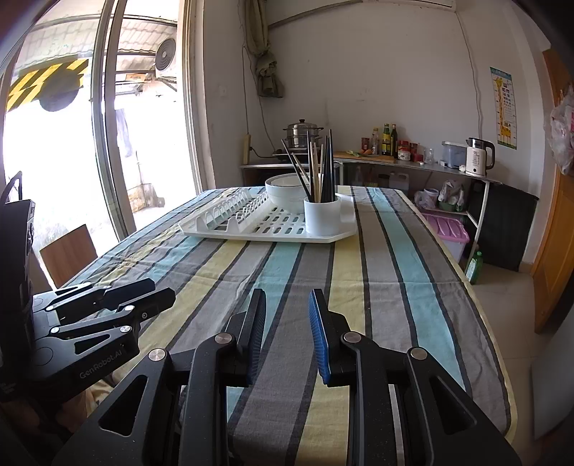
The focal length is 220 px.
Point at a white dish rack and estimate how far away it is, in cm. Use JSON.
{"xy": [220, 222], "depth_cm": 49.0}
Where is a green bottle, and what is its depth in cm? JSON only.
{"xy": [473, 271], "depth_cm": 107.5}
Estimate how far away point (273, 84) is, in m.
1.532
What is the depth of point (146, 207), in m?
3.275
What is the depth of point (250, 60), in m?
1.332
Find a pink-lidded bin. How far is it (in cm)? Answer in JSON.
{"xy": [449, 228], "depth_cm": 118.9}
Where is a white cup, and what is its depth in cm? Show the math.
Location: (321, 215)
Endpoints: (305, 218), (340, 216)
Size in pixels = sqrt((340 - 305)**2 + (218 - 216)**2) = 35 px
True size ~ 6.3 cm
Depth = focal length * true size / size in pixels = 220 * 6.3 / 35 = 39.6 cm
